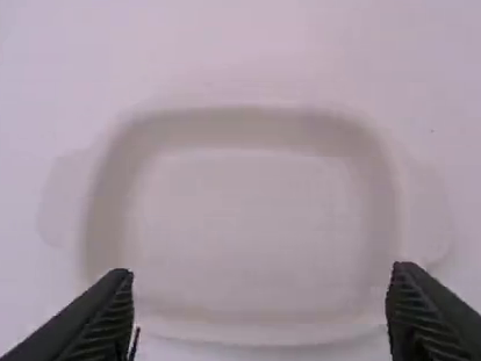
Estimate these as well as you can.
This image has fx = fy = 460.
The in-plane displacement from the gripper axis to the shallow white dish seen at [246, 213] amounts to 1.1 cm to the left and 11.1 cm down.
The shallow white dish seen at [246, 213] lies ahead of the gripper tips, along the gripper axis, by 17.6 cm.
